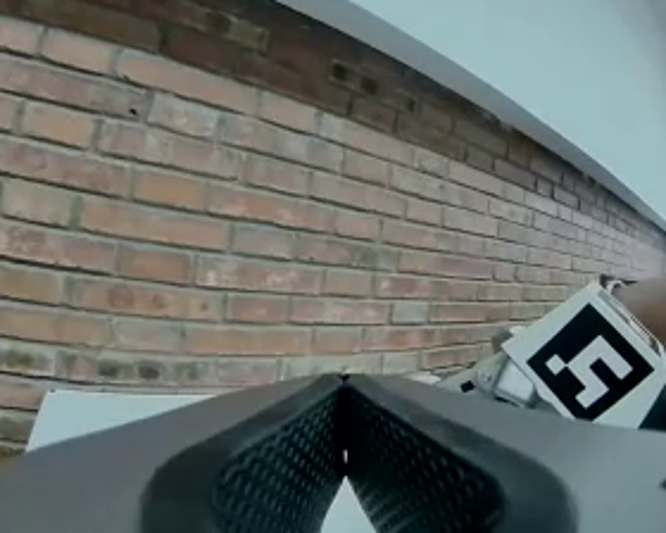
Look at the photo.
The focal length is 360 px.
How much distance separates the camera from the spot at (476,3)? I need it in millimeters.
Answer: 604 millimeters
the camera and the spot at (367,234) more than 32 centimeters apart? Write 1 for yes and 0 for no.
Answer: 1
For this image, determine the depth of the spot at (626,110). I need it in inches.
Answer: 44 inches
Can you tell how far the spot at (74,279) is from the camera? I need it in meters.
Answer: 0.47 meters
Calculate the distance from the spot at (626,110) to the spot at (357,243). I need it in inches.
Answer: 54 inches
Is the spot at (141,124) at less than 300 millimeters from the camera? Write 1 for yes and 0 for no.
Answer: 0
